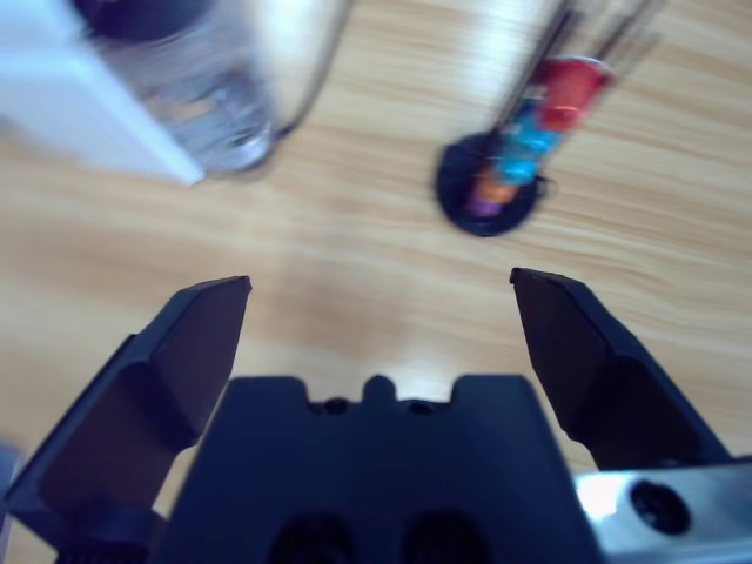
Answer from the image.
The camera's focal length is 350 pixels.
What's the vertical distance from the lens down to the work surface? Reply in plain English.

It's 0.331 m up.

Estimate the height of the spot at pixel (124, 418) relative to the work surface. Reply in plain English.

Its height is 0.257 m.

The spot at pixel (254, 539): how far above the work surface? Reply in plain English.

Its height is 0.285 m.

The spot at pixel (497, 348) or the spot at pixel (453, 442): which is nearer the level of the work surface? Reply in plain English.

It's the spot at pixel (497, 348).

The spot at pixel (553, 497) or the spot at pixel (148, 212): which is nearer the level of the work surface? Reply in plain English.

It's the spot at pixel (148, 212).

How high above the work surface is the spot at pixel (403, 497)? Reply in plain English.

Its height is 0.282 m.

